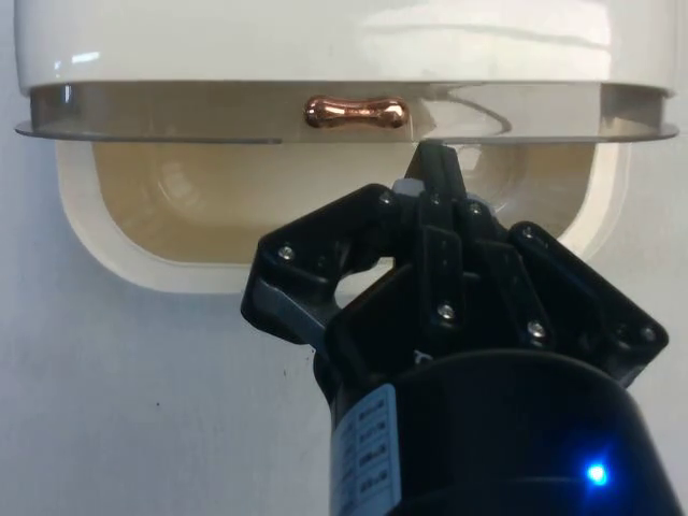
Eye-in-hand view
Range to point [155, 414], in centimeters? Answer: 58.5
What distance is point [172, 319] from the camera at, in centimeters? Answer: 56.5
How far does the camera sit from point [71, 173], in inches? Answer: 15.7
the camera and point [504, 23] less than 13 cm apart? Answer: No.
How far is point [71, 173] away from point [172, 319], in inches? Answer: 7.7
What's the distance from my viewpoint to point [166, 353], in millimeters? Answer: 572
